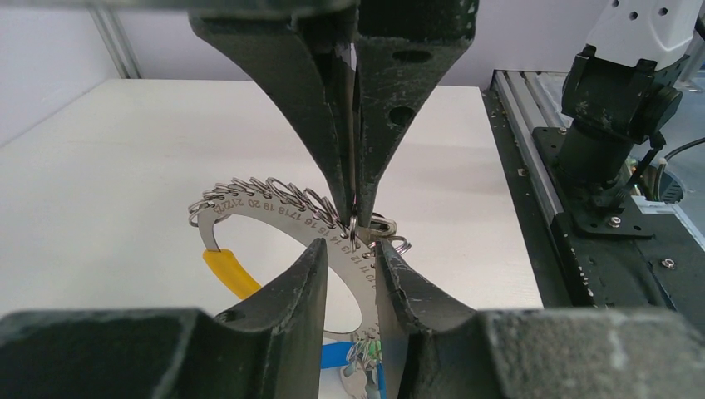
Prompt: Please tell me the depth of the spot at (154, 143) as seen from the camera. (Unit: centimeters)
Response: 50.8 cm

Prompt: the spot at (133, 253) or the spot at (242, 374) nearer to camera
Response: the spot at (242, 374)

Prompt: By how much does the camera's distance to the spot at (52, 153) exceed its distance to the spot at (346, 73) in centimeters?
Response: 39.3 cm

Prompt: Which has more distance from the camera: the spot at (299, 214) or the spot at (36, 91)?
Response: the spot at (36, 91)

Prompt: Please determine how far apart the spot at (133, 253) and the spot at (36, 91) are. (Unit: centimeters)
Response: 40.3 cm

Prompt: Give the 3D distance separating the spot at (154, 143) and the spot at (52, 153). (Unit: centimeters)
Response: 13.5 cm

